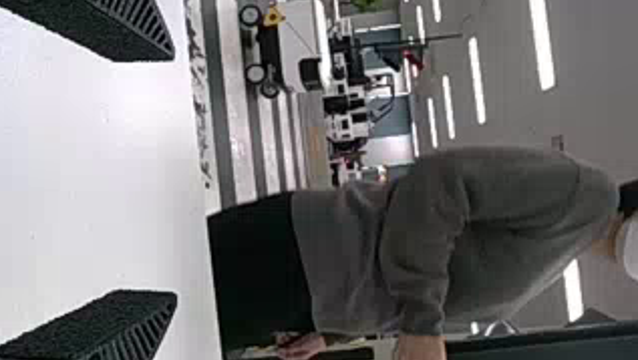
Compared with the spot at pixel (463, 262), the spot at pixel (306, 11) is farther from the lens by 2.94 m.
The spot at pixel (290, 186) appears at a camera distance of 5.27 m.
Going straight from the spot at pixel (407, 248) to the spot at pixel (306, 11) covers 3.39 m.
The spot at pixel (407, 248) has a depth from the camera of 0.70 m.
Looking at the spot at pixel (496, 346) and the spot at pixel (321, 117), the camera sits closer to the spot at pixel (496, 346).
